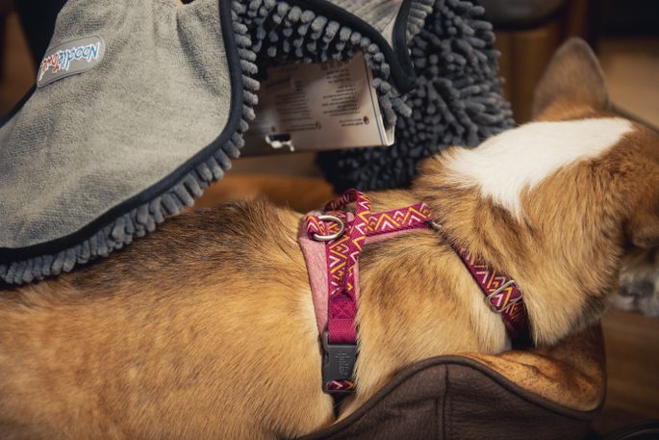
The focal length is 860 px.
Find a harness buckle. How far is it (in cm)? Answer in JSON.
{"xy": [338, 365], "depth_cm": 73.0}
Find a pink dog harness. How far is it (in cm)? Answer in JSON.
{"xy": [342, 276], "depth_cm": 73.8}
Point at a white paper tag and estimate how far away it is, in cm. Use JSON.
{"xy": [316, 108], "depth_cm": 86.8}
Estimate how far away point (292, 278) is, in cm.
75.0
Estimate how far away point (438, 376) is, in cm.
70.2
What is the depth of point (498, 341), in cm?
76.0
